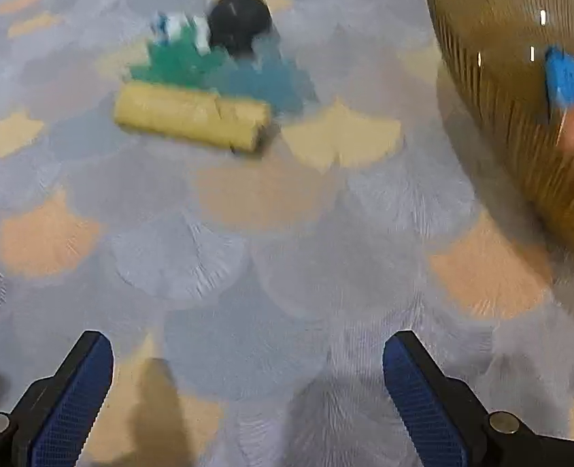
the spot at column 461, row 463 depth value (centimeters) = 6.6
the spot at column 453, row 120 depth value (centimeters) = 19.6
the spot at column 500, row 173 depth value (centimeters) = 17.7
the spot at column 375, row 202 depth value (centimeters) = 17.0
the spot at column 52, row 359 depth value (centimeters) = 13.5
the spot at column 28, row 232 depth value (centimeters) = 16.6
